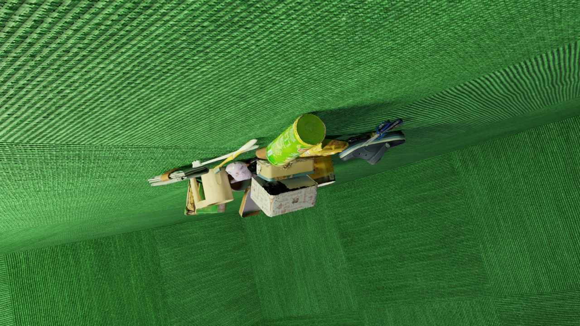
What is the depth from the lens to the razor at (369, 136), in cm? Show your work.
Edges: (347, 139), (387, 133)
Real size across the view ≈ 12.7 cm
Size in pixels = √((387 − 347)² + (139 − 133)²) = 40 px
Focal length ≈ 420 px
Depth = focal length × real size ÷ size in pixels = 420 × 12.7 ÷ 40 = 133.3 cm
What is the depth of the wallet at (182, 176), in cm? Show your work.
Edges: (148, 182), (208, 168)
Real size across the view ≈ 16.4 cm
Size in pixels = √((208 − 148)² + (182 − 168)²) = 62 px
Depth = focal length × real size ÷ size in pixels = 420 × 16.4 ÷ 62 = 111.1 cm
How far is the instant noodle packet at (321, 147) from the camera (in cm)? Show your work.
Edges: (299, 156), (348, 144)
Real size across the view ≈ 14.8 cm
Size in pixels = √((348 − 299)² + (156 − 144)²) = 50 px
Depth = focal length × real size ÷ size in pixels = 420 × 14.8 ÷ 50 = 124.3 cm
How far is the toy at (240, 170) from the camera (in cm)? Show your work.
Edges: (225, 171), (247, 165)
Real size across the view ≈ 6.7 cm
Size in pixels = √((247 − 225)² + (171 − 165)²) = 23 px
Depth = focal length × real size ÷ size in pixels = 420 × 6.7 ÷ 23 = 122.3 cm
